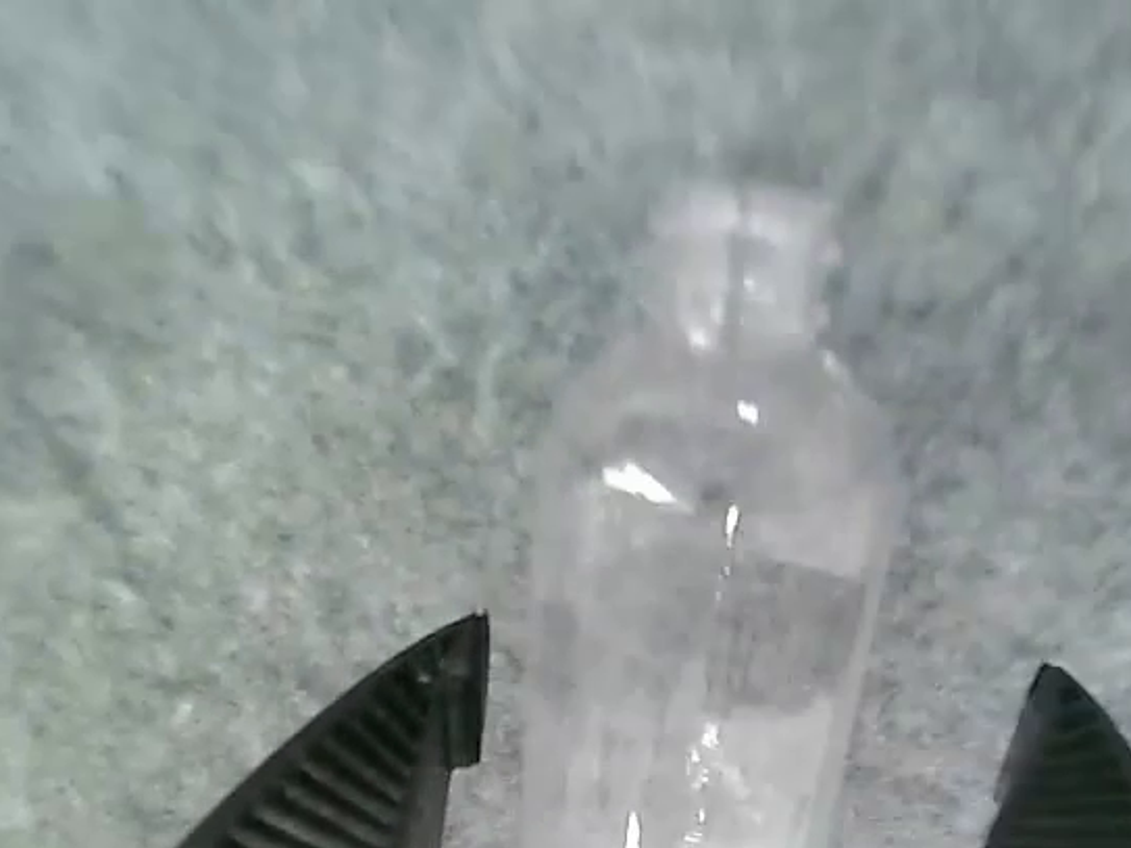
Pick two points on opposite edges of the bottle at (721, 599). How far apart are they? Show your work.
True size: about 5.2 cm
Opposite edges: (530, 584), (872, 612)
Apparent size = sqrt((872 - 530)^2 + (612 - 584)^2) = 343 px
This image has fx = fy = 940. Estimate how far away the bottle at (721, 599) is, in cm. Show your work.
Depth = focal length * true size / apparent size = 940 * 5.2 / 343 = 14.3 cm
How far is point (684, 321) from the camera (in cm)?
12.6
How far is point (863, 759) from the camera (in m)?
0.155
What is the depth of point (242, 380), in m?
0.129
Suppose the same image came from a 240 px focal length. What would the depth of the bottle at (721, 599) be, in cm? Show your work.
Depth = focal length * true size / apparent size = 240 * 5.2 / 343 = 3.6 cm
